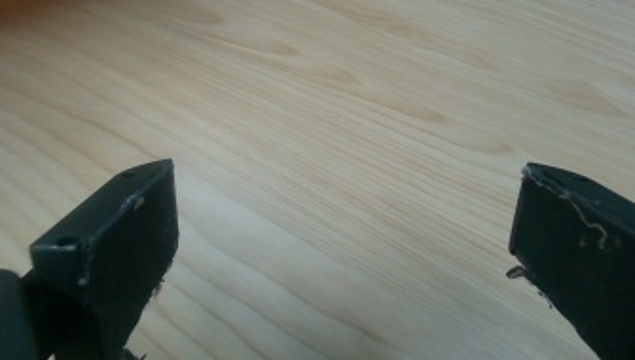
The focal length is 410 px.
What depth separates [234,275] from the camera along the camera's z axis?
14.1 cm

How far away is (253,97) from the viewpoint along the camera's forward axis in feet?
0.64

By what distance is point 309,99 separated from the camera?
19.9cm

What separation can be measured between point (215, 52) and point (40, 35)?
3.59 inches

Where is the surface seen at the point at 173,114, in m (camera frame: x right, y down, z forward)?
(-0.065, -0.030, 0.183)

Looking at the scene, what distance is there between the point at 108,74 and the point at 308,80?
0.319ft

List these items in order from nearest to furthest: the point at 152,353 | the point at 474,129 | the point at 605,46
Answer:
the point at 152,353, the point at 474,129, the point at 605,46

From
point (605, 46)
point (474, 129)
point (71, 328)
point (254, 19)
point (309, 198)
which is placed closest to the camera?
point (71, 328)

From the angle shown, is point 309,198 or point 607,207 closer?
point 607,207

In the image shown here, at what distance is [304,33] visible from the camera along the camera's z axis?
233mm

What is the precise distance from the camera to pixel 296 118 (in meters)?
0.19

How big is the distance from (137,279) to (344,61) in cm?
17.4

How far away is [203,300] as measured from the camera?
135 millimetres

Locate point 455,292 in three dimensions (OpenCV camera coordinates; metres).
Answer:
(0.048, 0.040, 0.148)

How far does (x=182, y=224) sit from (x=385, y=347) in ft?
0.27

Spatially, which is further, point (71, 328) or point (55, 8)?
point (55, 8)

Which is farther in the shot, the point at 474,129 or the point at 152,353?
the point at 474,129

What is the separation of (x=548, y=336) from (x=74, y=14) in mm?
268

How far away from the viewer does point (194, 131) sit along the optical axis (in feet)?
0.58

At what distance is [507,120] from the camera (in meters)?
0.21

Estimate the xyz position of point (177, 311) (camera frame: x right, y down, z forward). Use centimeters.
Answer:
(-4.5, 4.2, 13.2)

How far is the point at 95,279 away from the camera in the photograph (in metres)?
0.06

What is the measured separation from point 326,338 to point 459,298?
1.95 inches
